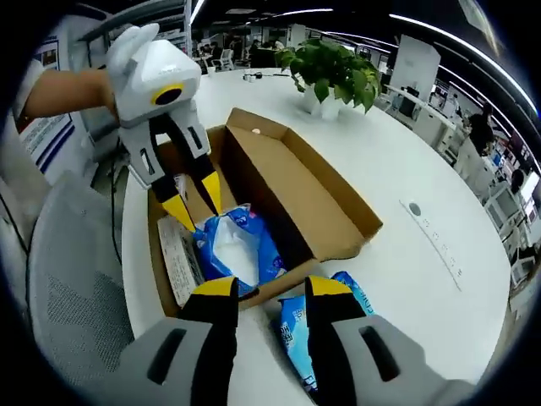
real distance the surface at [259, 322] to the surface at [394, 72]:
590 cm
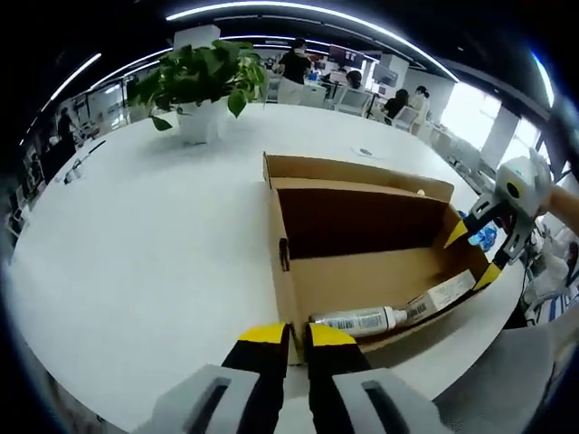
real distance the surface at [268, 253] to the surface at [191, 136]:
42 cm
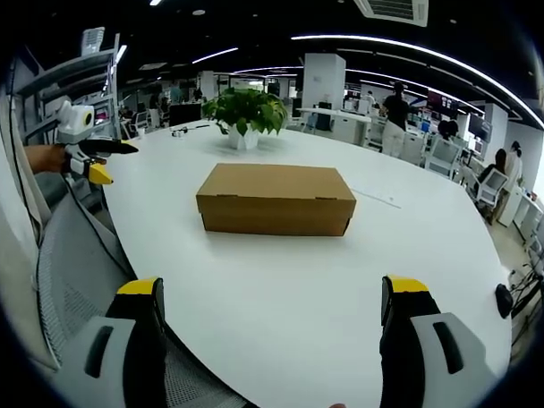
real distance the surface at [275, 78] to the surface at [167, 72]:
390 cm
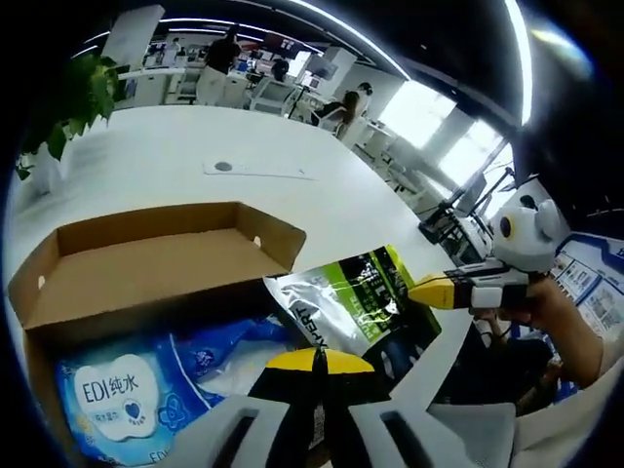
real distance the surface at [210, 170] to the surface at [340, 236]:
31 cm
